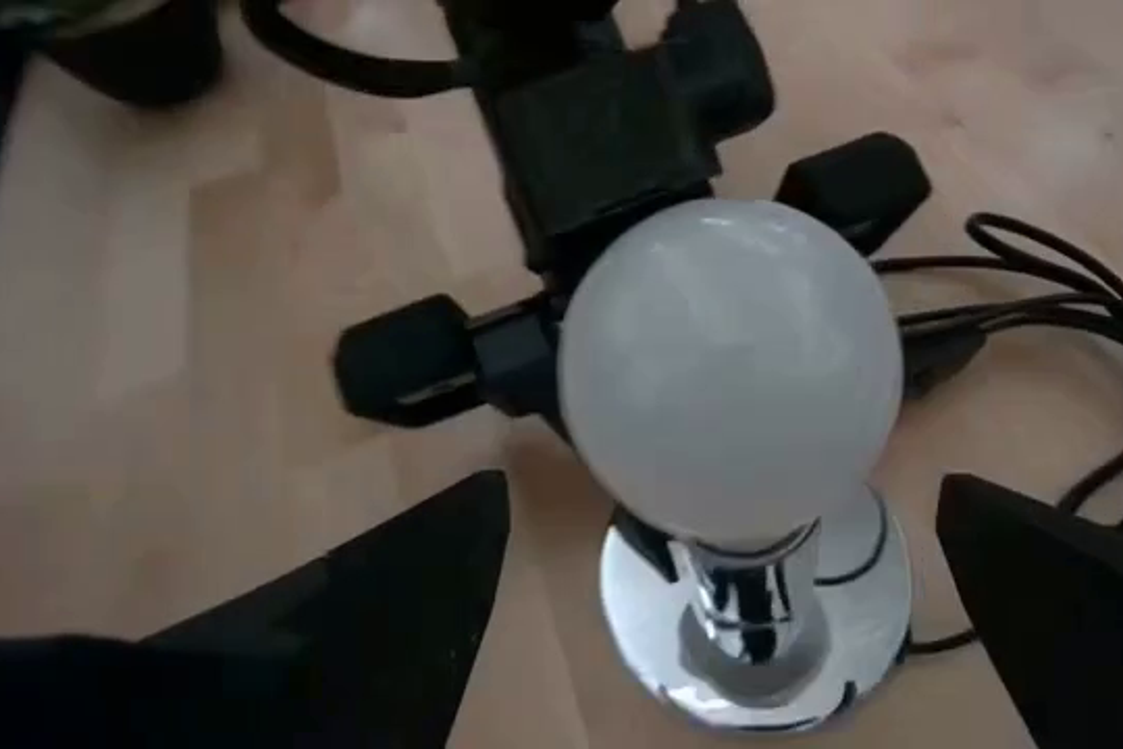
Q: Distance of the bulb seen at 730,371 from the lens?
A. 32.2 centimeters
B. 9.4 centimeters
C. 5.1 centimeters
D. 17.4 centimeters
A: B. 9.4 centimeters
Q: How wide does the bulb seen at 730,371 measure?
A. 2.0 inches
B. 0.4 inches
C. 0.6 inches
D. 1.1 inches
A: A. 2.0 inches
